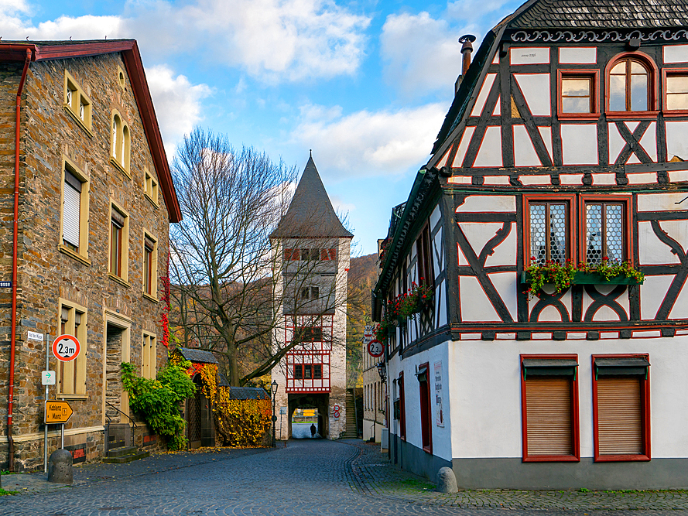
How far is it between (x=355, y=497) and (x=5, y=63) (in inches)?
393

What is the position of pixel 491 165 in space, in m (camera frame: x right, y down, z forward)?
(2.42, -1.52, 12.51)

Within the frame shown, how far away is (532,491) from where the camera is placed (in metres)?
11.8

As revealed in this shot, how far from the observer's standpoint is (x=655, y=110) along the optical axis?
12653 mm

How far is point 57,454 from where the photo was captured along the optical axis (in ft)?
41.8

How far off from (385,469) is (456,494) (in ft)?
24.0

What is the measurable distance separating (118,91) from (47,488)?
11.9 meters

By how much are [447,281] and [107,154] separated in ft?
35.7

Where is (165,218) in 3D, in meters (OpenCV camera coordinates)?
(-6.16, -1.36, 26.60)

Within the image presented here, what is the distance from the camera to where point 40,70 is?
1482 centimetres

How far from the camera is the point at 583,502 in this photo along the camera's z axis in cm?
1082

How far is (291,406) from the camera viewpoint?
61428 mm

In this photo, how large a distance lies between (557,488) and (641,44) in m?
7.38

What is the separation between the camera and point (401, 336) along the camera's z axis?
19.5 metres

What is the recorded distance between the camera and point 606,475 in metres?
12.0

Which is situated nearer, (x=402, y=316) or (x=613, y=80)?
(x=613, y=80)

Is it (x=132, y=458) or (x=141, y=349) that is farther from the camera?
(x=141, y=349)

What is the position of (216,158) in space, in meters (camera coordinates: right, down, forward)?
(-5.43, -4.22, 32.79)

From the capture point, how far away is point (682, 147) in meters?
12.6

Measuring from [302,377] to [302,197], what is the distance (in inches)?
525

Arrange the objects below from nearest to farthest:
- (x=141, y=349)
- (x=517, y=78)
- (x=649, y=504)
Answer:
(x=649, y=504) → (x=517, y=78) → (x=141, y=349)

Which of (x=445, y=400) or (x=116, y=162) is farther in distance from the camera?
(x=116, y=162)

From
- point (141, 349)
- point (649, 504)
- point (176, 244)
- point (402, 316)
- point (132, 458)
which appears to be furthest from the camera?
point (176, 244)
